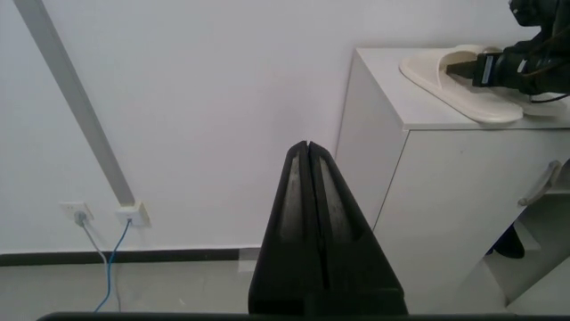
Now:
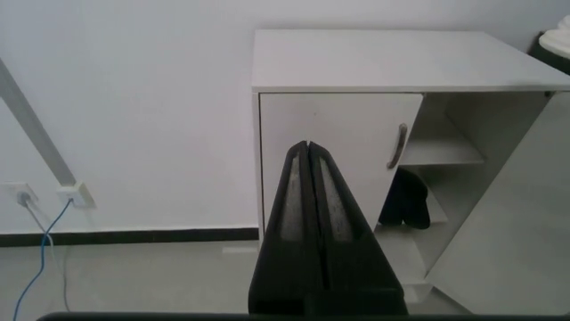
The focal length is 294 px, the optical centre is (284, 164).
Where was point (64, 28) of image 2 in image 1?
[149, 47]
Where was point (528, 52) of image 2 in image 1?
out of view
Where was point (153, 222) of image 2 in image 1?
[208, 241]
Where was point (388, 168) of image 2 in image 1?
[520, 204]
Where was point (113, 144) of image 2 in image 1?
[180, 165]
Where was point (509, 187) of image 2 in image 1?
out of view
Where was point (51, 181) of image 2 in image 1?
[110, 201]
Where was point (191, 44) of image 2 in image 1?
[281, 62]
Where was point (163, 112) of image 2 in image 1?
[238, 132]
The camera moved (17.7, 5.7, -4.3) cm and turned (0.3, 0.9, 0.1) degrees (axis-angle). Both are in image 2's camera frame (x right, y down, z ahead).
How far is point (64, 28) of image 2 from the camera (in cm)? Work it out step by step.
In image 1: (149, 47)
Lens distortion: small
Corrected for the turn = (149, 47) rotated by (-0.3, -0.9, -0.1) degrees = (143, 48)
Disparity in x = 143 - 64 = 79 px
Pixels from centre = 143 - 284 = -141 px
Depth = (focal length * move right - pixels from centre * move ahead) / disparity = (294 * 17.7 - (-141) * (-4.3)) / 79 = (5203.8 - 606.3) / 79 = 4597.5 / 79 = 58.2 cm
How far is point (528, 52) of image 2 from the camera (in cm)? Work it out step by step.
In image 1: out of view, so can't triangulate
Depth ≈ 66.7 cm
